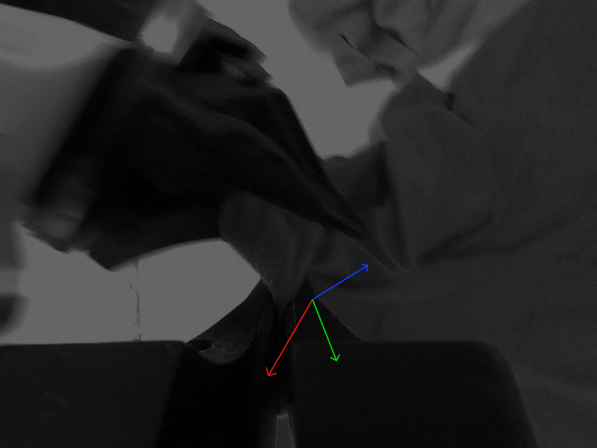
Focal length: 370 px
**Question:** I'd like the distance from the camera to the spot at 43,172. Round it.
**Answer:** 9cm

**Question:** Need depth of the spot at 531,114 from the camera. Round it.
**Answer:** 27cm

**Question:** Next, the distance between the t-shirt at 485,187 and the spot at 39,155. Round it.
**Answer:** 25cm

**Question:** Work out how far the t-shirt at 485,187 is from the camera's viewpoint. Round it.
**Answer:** 25cm

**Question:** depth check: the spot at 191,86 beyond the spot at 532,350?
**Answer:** No

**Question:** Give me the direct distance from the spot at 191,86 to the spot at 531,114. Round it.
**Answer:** 27cm

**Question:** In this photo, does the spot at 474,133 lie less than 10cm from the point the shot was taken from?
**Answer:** No

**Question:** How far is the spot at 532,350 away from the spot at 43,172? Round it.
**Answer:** 28cm

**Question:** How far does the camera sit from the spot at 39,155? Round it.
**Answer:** 9cm

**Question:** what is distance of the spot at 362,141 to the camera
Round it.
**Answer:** 32cm

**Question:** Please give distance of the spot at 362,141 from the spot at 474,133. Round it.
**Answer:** 9cm

